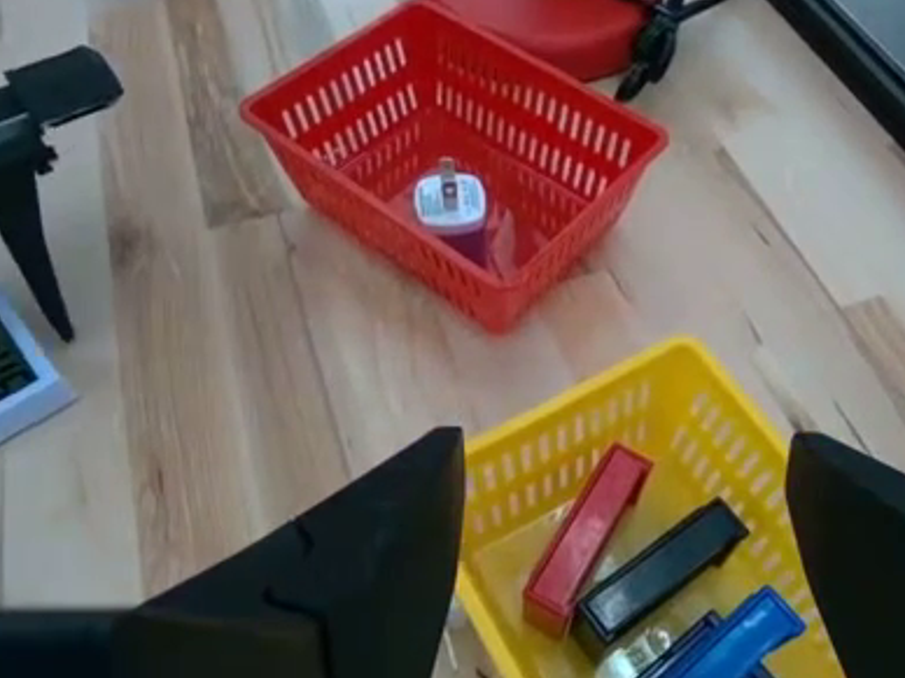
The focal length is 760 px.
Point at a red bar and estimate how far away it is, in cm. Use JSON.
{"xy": [612, 492], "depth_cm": 25.7}
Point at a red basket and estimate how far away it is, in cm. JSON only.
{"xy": [421, 94], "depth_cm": 39.7}
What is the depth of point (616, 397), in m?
0.27
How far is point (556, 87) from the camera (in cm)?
35.0
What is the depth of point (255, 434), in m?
0.30
